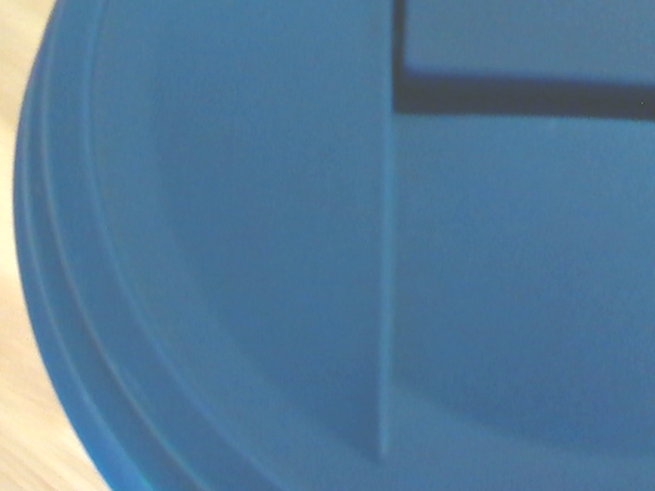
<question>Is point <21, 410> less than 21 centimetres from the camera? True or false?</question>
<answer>false</answer>
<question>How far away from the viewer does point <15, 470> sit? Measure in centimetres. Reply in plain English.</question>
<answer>From the viewpoint of this photo, point <15, 470> is 45.4 centimetres away.</answer>
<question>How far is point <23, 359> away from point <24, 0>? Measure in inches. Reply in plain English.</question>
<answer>The estimated distance from point <24, 0> to point <23, 359> is 7.7 inches.</answer>
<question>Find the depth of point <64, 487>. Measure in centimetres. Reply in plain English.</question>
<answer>The z-distance from the camera to point <64, 487> is 45.2 centimetres.</answer>
